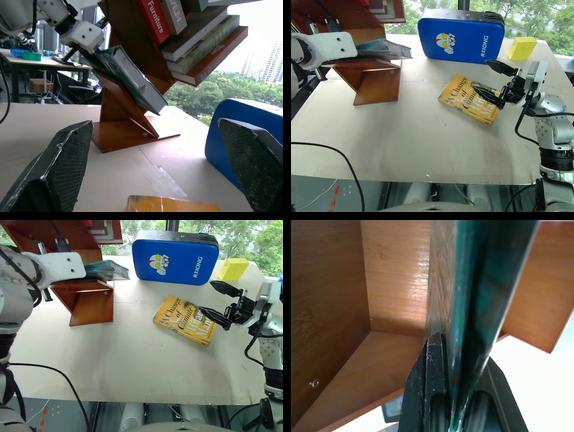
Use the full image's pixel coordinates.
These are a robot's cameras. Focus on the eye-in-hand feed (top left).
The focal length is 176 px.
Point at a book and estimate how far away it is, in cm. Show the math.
Pixel: (128, 75)
Opposite edges: (98, 50), (167, 105)
Size in pixels = √((167 - 98)² + (105 - 50)²) = 88 px
Actual size ≈ 18.2 cm
Depth = focal length × actual size / size in pixels = 176 × 18.2 / 88 = 36.4 cm
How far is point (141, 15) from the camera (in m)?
0.357
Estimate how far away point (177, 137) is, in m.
0.538
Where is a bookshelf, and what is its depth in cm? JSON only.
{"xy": [128, 130], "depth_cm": 52.7}
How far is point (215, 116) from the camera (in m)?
0.422
